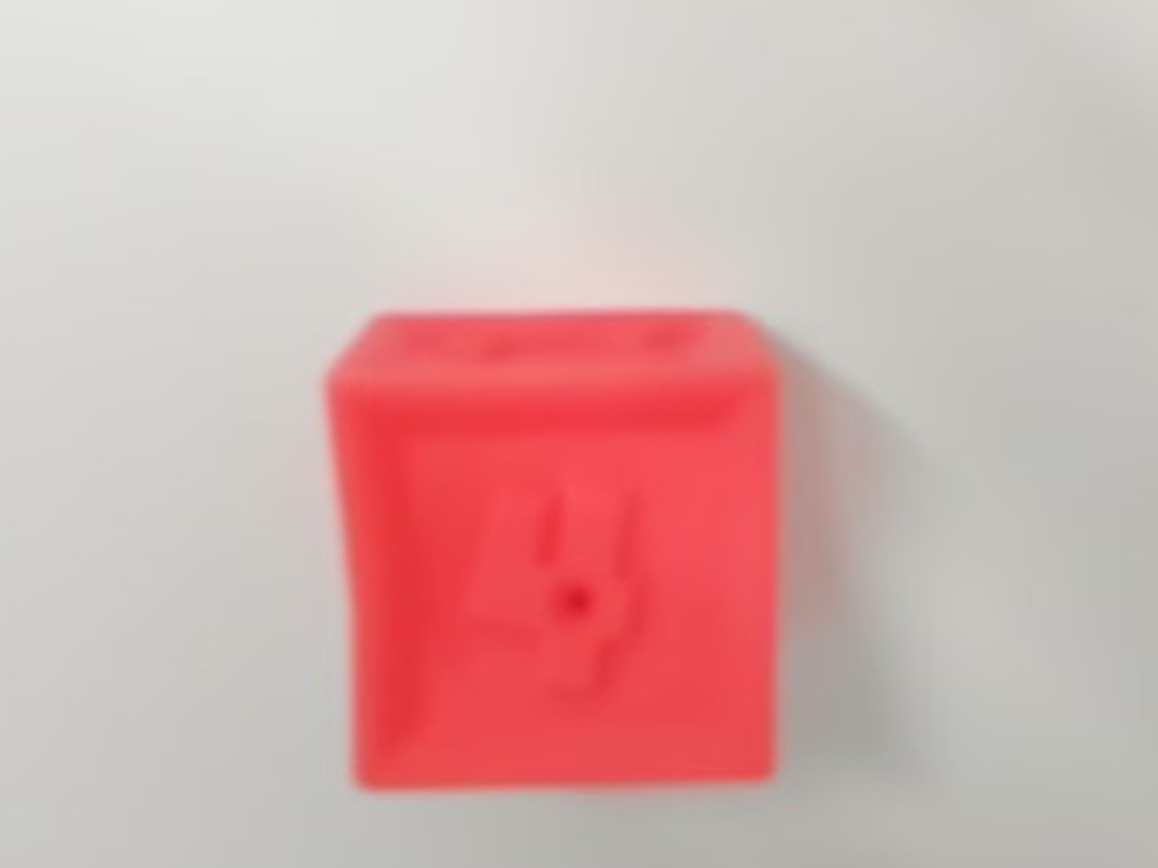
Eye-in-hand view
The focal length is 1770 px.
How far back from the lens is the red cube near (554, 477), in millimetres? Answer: Roughly 214 millimetres
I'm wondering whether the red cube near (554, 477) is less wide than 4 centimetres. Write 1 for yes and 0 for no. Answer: 0
